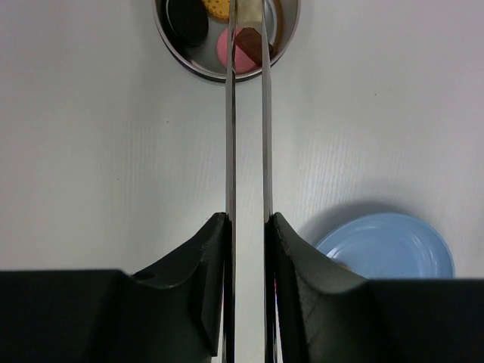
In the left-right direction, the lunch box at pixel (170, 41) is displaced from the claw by 6.8cm left.
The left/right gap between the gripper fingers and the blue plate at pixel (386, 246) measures 16.9cm right.
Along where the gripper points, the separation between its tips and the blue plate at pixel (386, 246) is 9.1cm.
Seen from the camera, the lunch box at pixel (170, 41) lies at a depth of 25.4cm.
